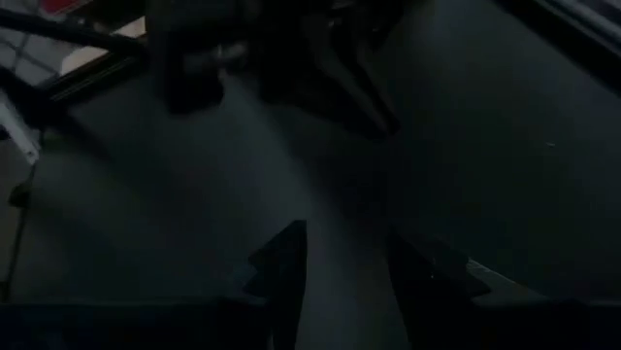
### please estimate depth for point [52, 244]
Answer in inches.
Seen from the camera, point [52, 244] lies at a depth of 16.2 in.

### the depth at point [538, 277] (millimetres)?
Relative to the camera, point [538, 277] sits at a depth of 241 mm.

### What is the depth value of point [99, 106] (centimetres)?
Seen from the camera, point [99, 106] lies at a depth of 54.2 cm.

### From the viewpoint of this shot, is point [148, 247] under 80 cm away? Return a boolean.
True

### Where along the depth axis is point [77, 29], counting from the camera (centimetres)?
Point [77, 29] is at a depth of 49.3 cm.

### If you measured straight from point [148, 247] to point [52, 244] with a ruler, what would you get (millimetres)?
The distance from point [148, 247] to point [52, 244] is 161 mm.

